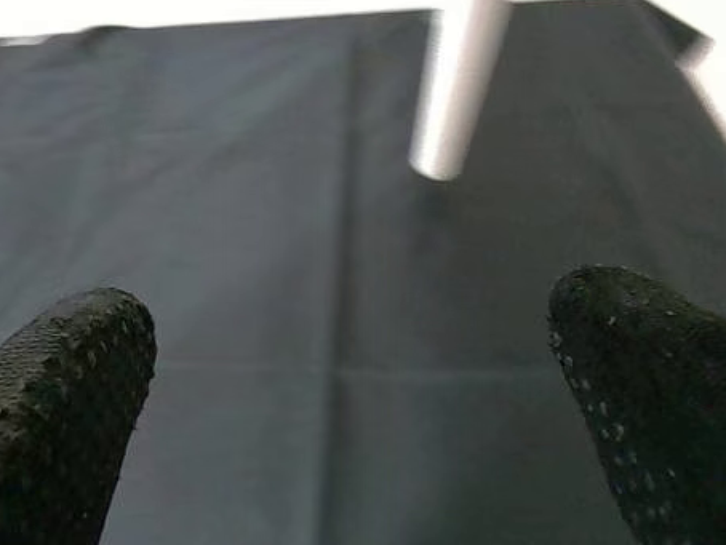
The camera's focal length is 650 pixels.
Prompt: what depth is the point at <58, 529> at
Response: 2.6 inches.

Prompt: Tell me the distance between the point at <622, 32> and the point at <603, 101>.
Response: 4.0 inches.

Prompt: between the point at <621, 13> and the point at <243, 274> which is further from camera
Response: The point at <621, 13>.

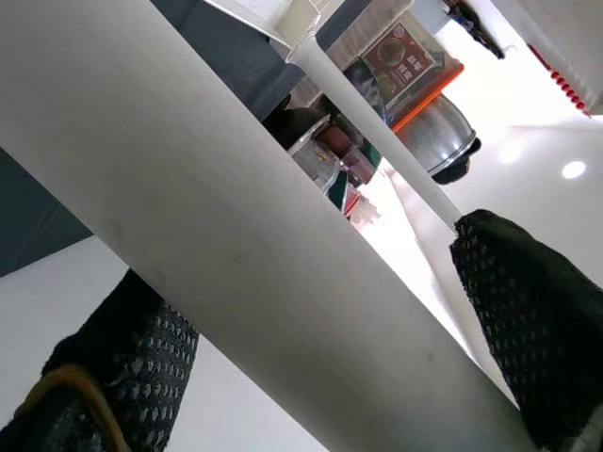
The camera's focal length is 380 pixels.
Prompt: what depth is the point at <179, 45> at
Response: 2.8 inches.

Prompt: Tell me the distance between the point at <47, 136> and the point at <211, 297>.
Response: 1.4 inches.

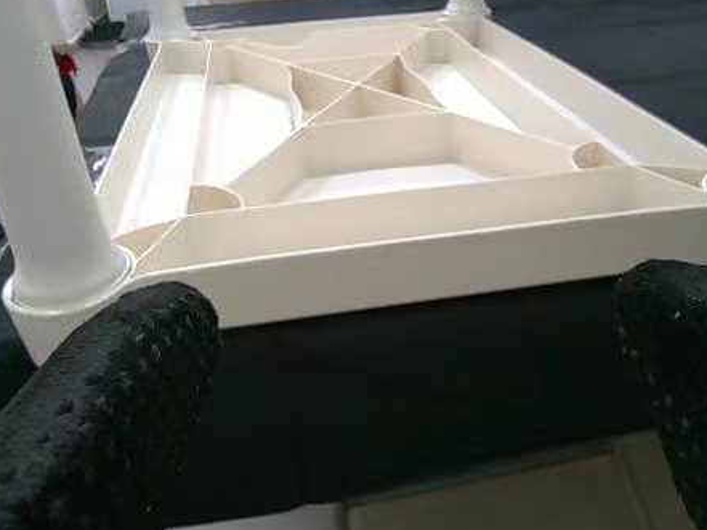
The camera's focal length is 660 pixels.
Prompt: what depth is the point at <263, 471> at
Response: 11.9 inches.

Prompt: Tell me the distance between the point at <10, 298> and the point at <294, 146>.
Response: 7.9 inches.

